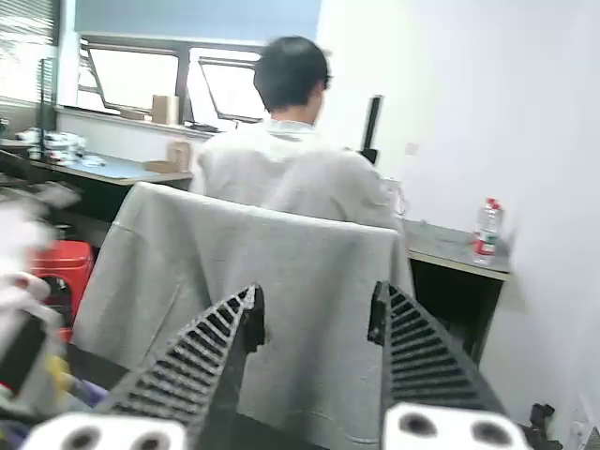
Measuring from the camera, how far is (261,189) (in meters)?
0.765

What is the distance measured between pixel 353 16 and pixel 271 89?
4.422ft

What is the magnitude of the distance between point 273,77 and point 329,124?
127.2 centimetres

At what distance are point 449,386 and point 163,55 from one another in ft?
8.898

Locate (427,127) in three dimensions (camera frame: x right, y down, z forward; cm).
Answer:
(60.9, -42.5, 195.5)

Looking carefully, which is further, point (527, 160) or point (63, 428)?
point (527, 160)

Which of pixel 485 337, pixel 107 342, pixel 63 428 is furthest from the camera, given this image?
pixel 485 337

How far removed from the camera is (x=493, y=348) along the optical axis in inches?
62.37

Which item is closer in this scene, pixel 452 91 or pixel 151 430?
pixel 151 430

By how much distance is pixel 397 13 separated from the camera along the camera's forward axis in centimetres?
193.6

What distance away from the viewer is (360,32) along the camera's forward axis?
2.010 m

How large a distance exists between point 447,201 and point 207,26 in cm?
158.3

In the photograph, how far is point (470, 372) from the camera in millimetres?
89

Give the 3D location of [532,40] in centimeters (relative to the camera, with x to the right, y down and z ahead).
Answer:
(97.9, -73.7, 175.6)

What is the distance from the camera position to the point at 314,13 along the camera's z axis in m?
2.116

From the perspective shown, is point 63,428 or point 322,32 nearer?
point 63,428

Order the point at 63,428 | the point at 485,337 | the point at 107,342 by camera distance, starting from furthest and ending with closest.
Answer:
1. the point at 485,337
2. the point at 107,342
3. the point at 63,428

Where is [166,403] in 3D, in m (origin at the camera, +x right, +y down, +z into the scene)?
(-0.025, 0.036, 0.084)

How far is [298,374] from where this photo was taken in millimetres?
636

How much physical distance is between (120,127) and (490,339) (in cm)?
235.6

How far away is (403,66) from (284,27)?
0.656 metres

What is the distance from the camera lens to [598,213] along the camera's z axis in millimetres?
1149

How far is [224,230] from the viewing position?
1.979 feet
